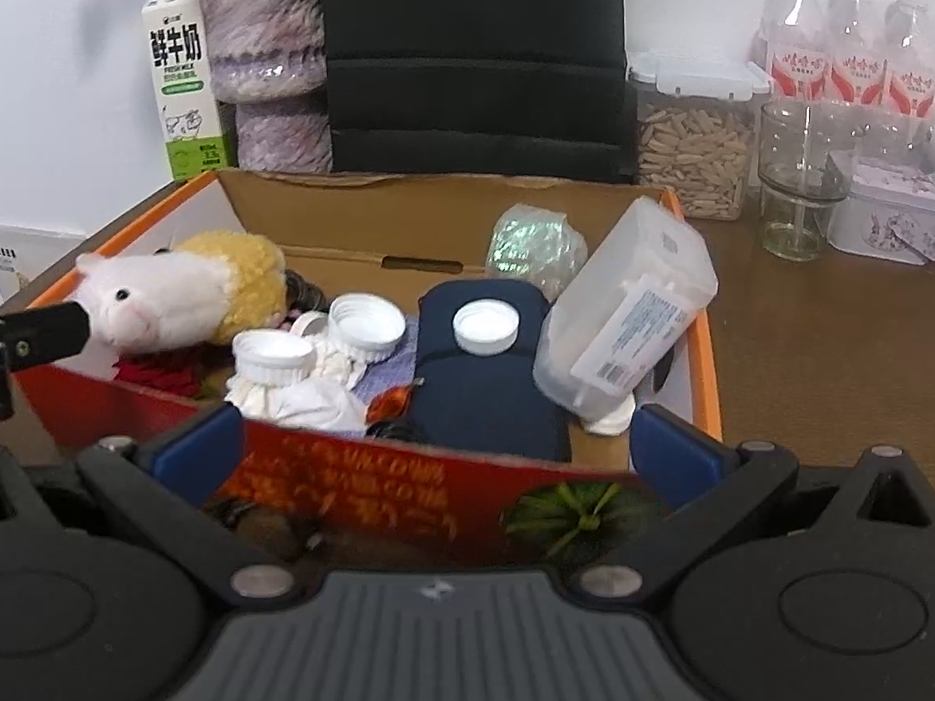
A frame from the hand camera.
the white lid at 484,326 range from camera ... 0.275 metres
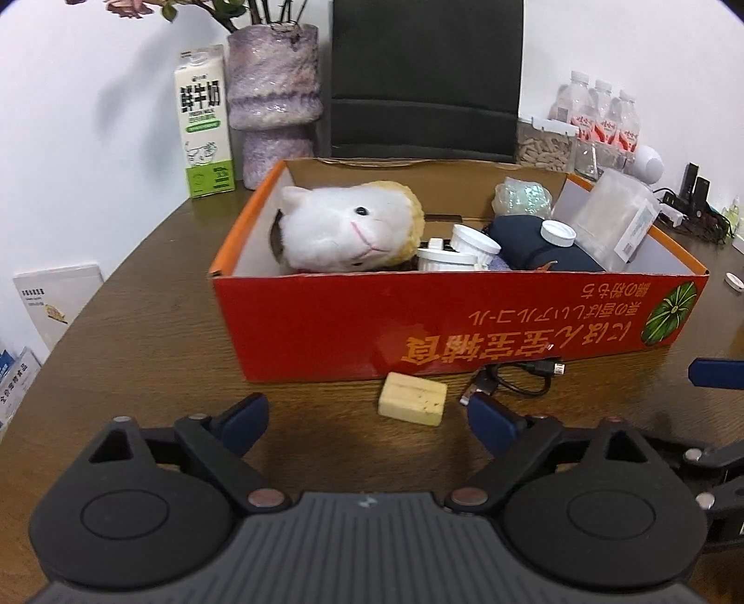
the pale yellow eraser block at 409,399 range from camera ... 0.165 metres
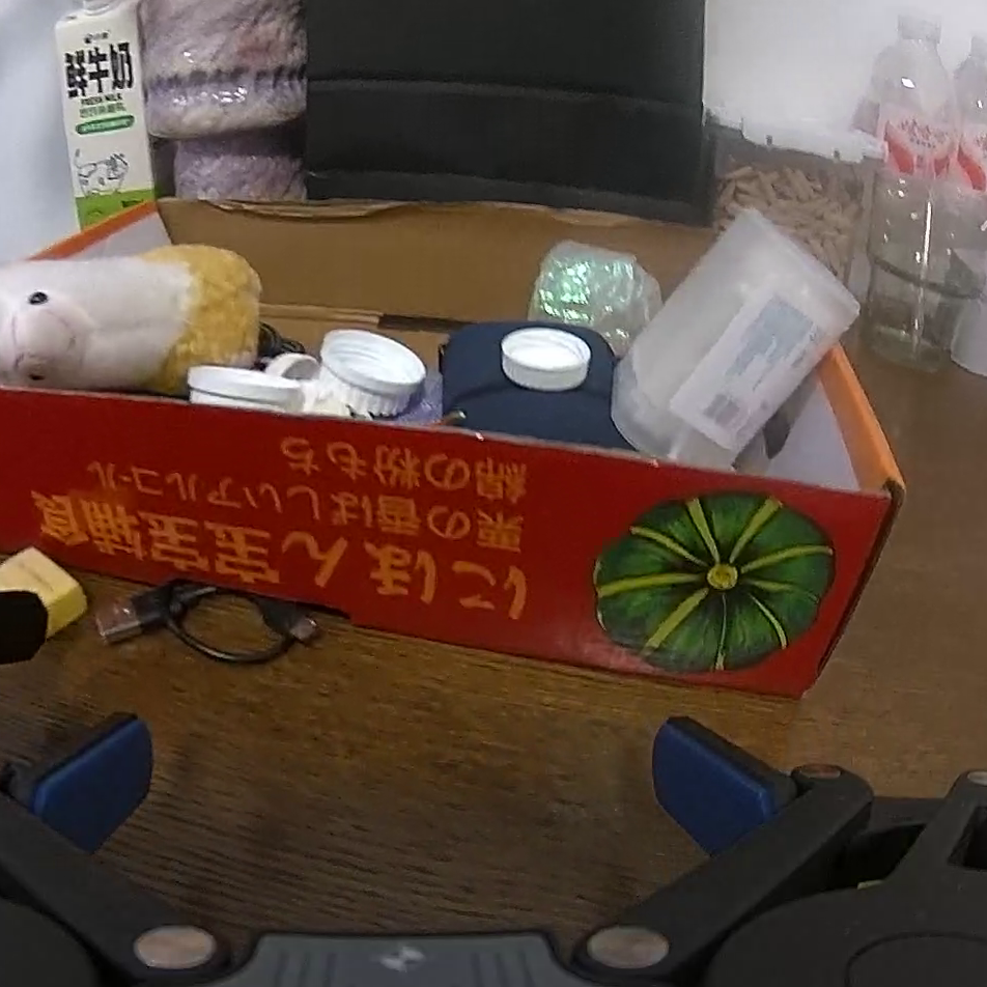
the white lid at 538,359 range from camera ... 0.253 metres
